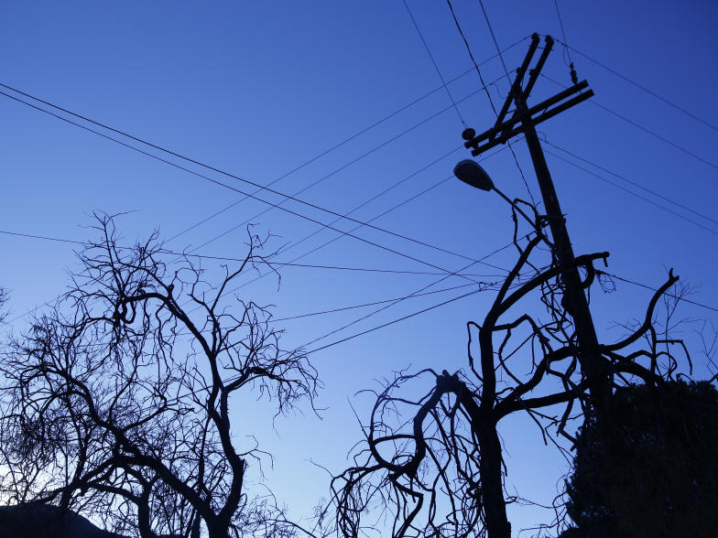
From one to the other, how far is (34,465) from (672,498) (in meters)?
6.78

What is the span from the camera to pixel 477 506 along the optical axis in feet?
12.0

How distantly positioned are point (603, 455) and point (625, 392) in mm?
630

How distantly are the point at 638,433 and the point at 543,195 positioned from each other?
249 centimetres

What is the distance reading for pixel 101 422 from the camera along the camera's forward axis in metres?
6.76

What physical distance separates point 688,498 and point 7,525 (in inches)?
345

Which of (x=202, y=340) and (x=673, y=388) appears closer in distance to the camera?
(x=673, y=388)

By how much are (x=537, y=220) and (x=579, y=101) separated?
2985 millimetres

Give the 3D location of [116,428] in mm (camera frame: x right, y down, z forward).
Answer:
(-3079, 2030, 6873)

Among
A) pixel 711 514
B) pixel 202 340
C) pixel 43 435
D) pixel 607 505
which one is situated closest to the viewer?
pixel 711 514

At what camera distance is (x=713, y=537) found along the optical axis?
272cm

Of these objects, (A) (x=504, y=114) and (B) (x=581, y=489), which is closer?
(B) (x=581, y=489)

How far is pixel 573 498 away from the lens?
354 centimetres

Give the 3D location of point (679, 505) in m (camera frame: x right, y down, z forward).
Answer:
(1.68, 1.25, 3.01)

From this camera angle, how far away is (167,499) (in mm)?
7882

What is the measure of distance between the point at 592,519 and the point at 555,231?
2.47 m

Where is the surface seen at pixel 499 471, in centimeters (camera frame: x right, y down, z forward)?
(96, 140, 386)

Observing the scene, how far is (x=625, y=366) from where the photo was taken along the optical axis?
4.10 metres

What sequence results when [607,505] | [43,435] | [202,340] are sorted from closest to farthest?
[607,505], [43,435], [202,340]

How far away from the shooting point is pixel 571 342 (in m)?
3.93

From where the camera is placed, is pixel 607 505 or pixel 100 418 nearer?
pixel 607 505

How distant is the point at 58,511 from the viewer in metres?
7.20

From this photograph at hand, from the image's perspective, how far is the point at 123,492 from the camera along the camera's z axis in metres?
7.32
